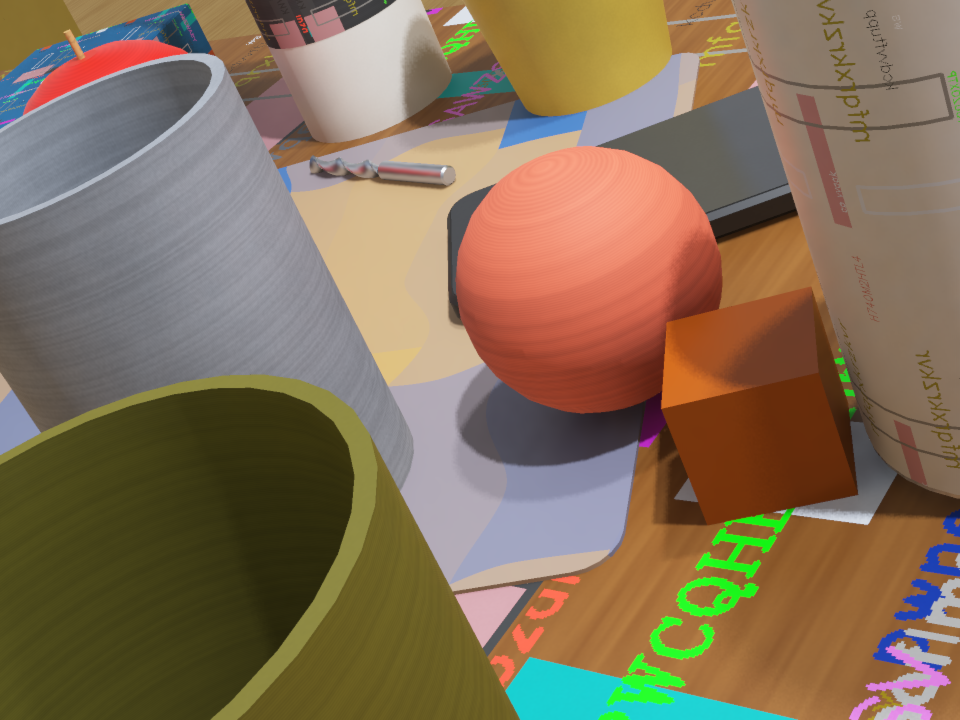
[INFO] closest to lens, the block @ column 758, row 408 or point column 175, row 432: Point column 175, row 432.
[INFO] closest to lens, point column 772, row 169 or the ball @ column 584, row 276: The ball @ column 584, row 276.
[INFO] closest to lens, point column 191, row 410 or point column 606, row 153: Point column 191, row 410.
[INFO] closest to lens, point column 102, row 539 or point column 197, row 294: Point column 102, row 539.
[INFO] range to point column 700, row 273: 0.310m.
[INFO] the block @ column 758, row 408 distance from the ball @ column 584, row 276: 0.047m.
